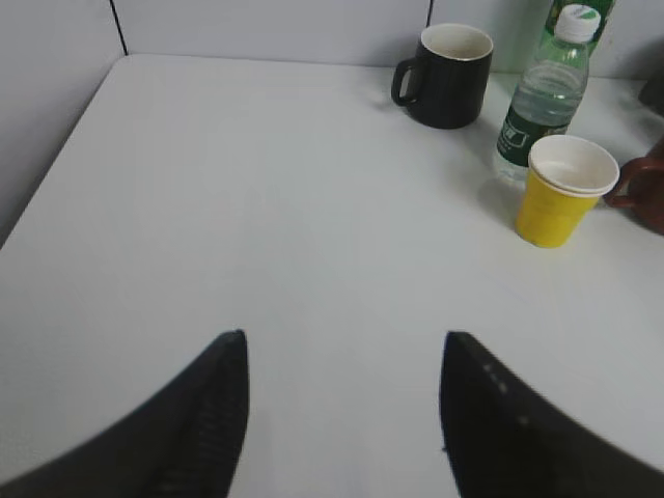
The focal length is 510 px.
Input: Does pixel (46,211) lie beyond 70 cm of the camera? Answer yes or no.
Output: no
Input: Of the two, pixel (246,273) and pixel (289,371), which one is farther back? Tell me briefly.
Output: Pixel (246,273) is farther.
Input: Would you say pixel (39,242) sits under 80 cm away from the camera? Answer yes or no.
Output: yes
Input: Let me know the depth of pixel (495,320). Answer in cm. Tell me briefly.
Output: Estimated at 41.2 cm.
Input: depth from camera for pixel (138,177)
Answer in cm. Tell me briefly.
Output: 50.9 cm, roughly.
